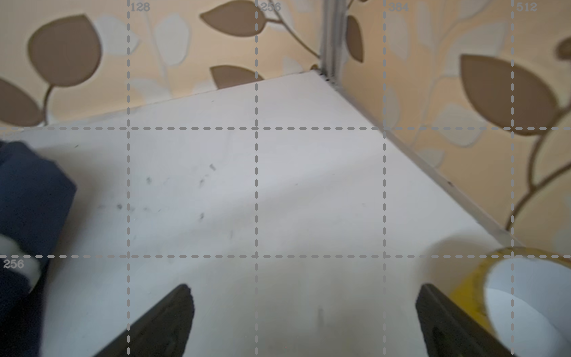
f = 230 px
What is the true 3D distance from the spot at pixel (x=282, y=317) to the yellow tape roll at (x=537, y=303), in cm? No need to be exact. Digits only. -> 18
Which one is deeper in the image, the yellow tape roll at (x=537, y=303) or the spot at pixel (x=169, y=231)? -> spot at pixel (x=169, y=231)
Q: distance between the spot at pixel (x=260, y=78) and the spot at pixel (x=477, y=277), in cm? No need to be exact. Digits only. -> 48
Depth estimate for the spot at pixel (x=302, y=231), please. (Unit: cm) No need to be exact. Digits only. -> 22
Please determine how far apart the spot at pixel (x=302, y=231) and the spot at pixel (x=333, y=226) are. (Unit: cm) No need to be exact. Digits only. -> 3
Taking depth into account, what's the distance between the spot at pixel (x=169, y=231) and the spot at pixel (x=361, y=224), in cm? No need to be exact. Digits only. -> 19
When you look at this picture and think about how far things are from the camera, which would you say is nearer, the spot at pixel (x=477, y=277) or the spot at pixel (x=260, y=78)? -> spot at pixel (x=477, y=277)
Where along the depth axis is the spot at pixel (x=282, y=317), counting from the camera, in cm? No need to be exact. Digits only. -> 17
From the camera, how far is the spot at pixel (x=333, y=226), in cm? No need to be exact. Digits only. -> 22
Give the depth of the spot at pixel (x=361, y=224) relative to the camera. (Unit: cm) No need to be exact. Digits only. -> 22
